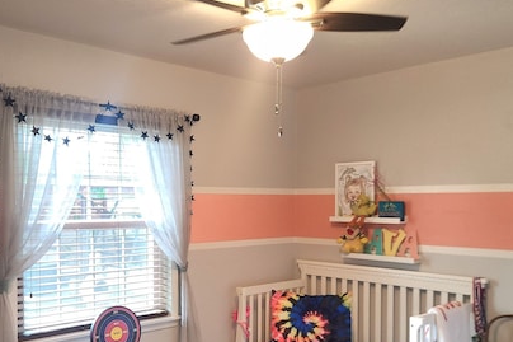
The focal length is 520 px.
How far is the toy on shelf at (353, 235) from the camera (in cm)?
389.1
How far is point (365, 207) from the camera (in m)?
3.818
